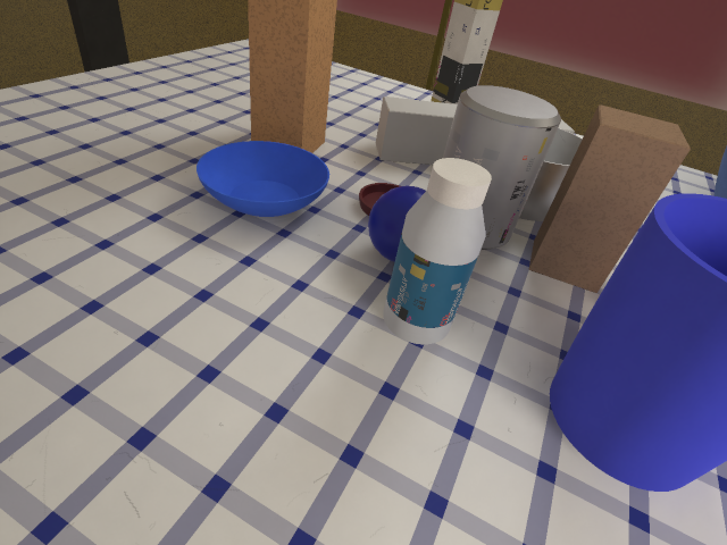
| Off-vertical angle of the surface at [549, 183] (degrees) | 3 |
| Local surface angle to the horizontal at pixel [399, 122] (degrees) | 90 |
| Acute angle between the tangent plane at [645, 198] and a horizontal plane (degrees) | 90 |
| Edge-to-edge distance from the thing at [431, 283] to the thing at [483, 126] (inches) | 2.9 |
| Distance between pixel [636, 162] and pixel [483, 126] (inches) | 3.9 |
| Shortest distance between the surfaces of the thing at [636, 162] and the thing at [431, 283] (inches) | 3.7 |
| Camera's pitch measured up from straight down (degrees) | 51 |
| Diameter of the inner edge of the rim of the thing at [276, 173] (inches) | 4.0 |
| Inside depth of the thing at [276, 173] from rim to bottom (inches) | 1.1 |
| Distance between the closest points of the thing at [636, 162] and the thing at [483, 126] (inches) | 0.8 |
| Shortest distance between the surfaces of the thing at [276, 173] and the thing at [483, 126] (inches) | 3.5 |
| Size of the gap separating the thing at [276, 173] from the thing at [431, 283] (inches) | 3.8 |
